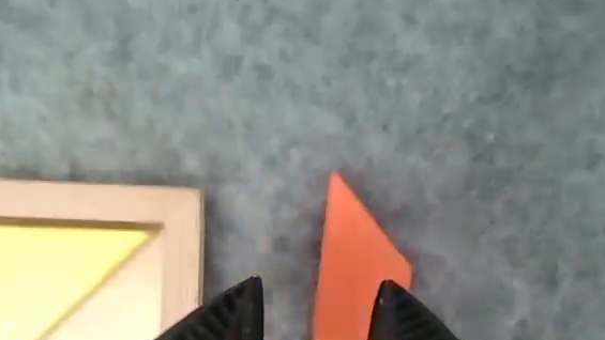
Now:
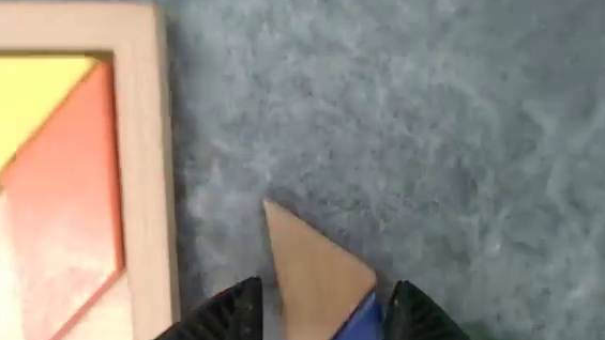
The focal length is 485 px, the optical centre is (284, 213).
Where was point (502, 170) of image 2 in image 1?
[477, 324]
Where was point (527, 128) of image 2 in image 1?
[496, 291]
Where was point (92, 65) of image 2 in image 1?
[147, 236]
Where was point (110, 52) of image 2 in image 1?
[161, 224]
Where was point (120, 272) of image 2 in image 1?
out of view
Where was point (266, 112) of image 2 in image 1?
[282, 271]
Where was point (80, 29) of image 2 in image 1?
[140, 208]
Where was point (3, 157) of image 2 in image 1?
[63, 307]
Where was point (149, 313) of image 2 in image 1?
out of view
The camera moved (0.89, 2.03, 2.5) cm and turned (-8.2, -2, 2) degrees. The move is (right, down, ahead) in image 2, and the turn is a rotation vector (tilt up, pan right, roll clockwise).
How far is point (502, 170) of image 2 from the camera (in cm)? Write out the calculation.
Match in image 1: (477, 324)
Lens distortion: small
With the camera's turn undone = (477, 324) rotated by (8.2, 2, -2) degrees = (495, 247)
Parallax in y = 247 - 170 = 77 px
Pixels from centre = 247 - 213 = 34 px
Depth = (focal length * move down - pixels from centre * move ahead) / parallax = (485 * 2.03 - 34 * 2.5) / 77 = (984.55 - 85) / 77 = 899.55 / 77 = 11.7 cm
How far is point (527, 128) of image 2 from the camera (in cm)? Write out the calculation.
Match in image 1: (496, 291)
Lens distortion: small
With the camera's turn undone = (496, 291) rotated by (8.2, 2, -2) degrees = (515, 214)
Parallax in y = 214 - 128 = 86 px
Pixels from centre = 214 - 213 = 1 px
Depth = (focal length * move down - pixels from centre * move ahead) / parallax = (485 * 2.03 - 1 * 2.5) / 86 = (984.55 - 2.5) / 86 = 982.05 / 86 = 11.4 cm
